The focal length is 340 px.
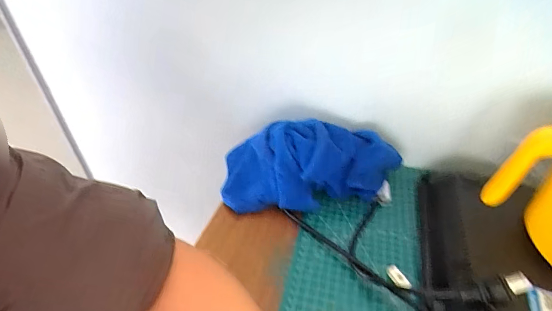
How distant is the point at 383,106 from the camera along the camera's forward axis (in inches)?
19.40

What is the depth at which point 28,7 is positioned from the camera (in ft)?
1.77

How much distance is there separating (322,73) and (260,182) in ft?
0.53

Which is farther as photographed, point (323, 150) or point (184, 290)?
point (323, 150)

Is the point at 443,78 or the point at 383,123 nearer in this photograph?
the point at 443,78

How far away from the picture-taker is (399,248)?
1.333 ft

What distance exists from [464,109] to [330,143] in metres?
0.19

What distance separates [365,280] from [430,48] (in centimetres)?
27.2

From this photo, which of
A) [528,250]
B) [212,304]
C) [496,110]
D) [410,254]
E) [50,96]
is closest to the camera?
[212,304]

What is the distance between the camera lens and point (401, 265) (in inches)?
15.43

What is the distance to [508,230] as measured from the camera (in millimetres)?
359

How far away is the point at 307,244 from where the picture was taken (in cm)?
40.5

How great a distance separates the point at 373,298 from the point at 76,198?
295mm

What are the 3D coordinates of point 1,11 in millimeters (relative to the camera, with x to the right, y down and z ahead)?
(-452, -236, 558)

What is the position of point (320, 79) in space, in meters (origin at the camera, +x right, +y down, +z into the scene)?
(0.060, -0.100, 0.447)

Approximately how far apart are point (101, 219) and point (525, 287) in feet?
1.11

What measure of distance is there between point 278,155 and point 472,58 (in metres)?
0.26

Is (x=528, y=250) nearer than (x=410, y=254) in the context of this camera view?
Yes

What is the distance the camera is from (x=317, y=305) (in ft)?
1.13

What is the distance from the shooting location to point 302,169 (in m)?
0.43

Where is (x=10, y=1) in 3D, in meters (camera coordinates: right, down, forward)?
(-0.424, -0.247, 0.542)

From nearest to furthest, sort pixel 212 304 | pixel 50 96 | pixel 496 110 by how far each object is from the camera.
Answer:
pixel 212 304, pixel 496 110, pixel 50 96

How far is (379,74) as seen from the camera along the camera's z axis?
0.43 metres
